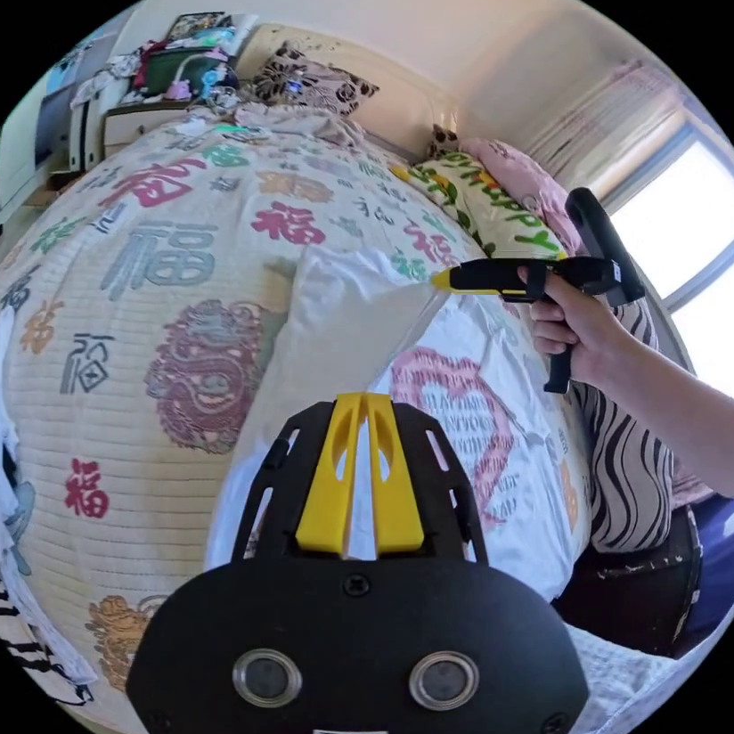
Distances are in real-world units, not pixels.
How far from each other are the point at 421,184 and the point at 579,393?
1184 millimetres

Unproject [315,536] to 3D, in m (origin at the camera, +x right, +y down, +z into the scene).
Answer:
(-0.014, 0.046, 0.057)

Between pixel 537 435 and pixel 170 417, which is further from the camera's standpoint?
pixel 537 435

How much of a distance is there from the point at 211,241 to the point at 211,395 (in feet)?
0.849

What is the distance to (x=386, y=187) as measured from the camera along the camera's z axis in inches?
31.95

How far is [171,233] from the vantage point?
11.44 inches

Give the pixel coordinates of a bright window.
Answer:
[707,248]

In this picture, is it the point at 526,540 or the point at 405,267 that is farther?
the point at 405,267

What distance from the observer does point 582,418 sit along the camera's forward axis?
2.598 ft

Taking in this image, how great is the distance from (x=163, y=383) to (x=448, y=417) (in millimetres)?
374

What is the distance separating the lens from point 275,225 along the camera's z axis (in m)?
0.400

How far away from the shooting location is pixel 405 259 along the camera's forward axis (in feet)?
1.759

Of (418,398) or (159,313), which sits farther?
(418,398)

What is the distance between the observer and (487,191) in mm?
1006

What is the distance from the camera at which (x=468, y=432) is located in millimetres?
371

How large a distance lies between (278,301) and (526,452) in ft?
1.764

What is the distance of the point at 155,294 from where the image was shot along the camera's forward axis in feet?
0.780

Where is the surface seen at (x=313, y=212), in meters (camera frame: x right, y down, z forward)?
(-0.111, -0.335, 0.477)
